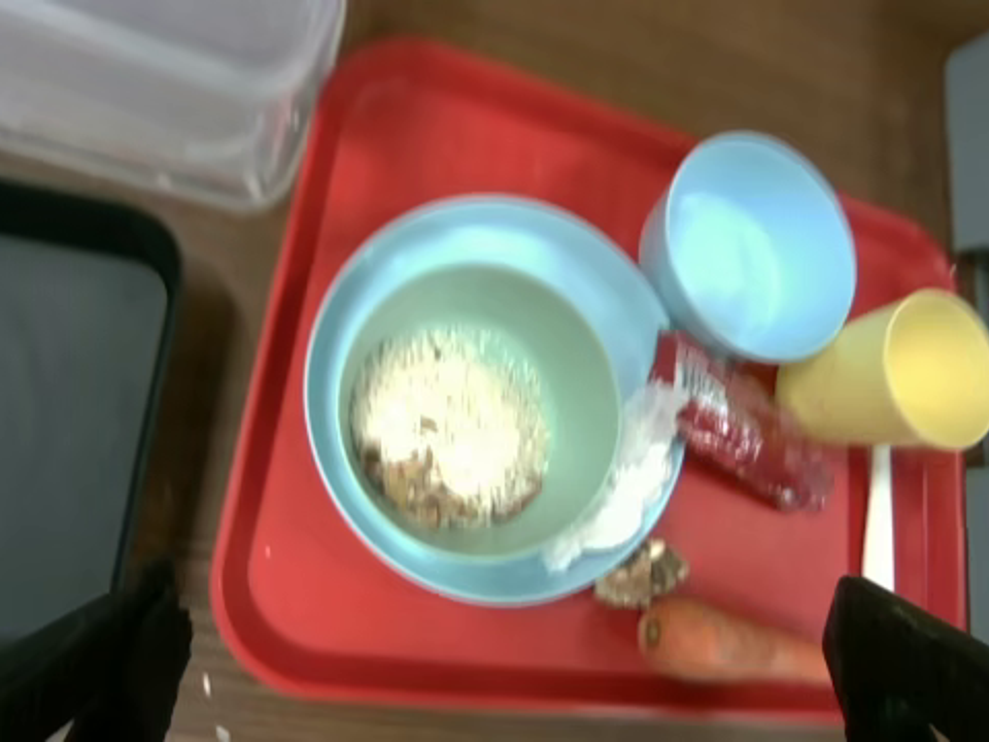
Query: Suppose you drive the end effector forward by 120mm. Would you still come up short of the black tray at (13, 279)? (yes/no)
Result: Yes.
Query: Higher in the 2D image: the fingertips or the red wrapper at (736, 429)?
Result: The red wrapper at (736, 429).
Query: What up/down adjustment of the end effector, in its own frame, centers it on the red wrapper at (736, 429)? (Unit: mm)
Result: Down: 98mm.
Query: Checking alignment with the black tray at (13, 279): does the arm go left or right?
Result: Left.
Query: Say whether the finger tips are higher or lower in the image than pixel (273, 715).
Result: Higher.
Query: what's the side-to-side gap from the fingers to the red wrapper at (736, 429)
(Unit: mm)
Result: Right: 113mm.
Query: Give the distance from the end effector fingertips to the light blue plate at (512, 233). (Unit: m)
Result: 0.260m.
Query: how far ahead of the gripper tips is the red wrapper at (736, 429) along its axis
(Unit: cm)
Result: 21.2cm.
